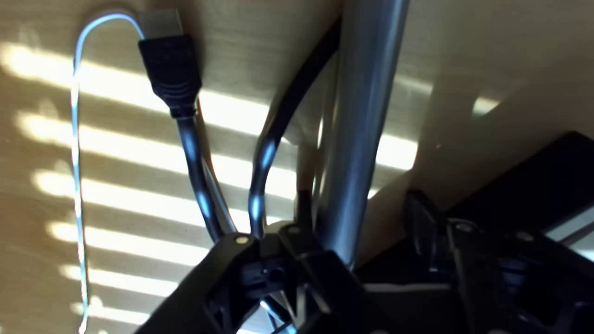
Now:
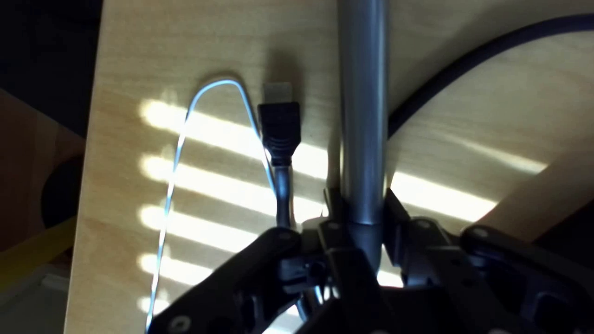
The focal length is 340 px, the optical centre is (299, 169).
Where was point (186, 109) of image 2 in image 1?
[56, 53]
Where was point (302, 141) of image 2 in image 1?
[205, 86]
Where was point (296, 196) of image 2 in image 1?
[213, 154]
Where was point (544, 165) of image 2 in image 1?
[495, 102]
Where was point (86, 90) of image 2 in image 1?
hidden
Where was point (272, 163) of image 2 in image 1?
[172, 115]
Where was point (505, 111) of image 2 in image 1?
[450, 38]
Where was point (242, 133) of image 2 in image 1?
[133, 81]
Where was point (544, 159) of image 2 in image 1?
[496, 96]
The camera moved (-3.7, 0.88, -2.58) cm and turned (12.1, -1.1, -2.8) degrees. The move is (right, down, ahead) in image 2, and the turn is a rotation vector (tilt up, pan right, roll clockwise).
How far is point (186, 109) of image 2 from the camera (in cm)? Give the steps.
Match in image 1: (56, 53)
Lens distortion: small
Without the rotation = (56, 53) rotated by (-12.1, 1.1, 2.8) degrees = (81, 119)
Shift in x = 81 - 186 = -105 px
Pixels from centre = 81 - 299 = -218 px
Depth = (focal length · move right - pixels from centre · move ahead) / shift = (340 · (-3.7) - (-218) · (-2.58)) / (-105) = (-1258 - 562.44) / (-105) = -1820.44 / (-105) = 17.3 cm
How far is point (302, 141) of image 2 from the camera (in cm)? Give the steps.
Match in image 1: (205, 86)
Lens distortion: small
Without the rotation = (205, 86) rotated by (-12.1, 1.1, 2.8) degrees = (217, 155)
Shift in x = 217 - 302 = -85 px
Pixels from centre = 217 - 299 = -82 px
Depth = (focal length · move right - pixels from centre · move ahead) / shift = (340 · (-3.7) - (-82) · (-2.58)) / (-85) = (-1258 - 211.56) / (-85) = -1469.56 / (-85) = 17.3 cm
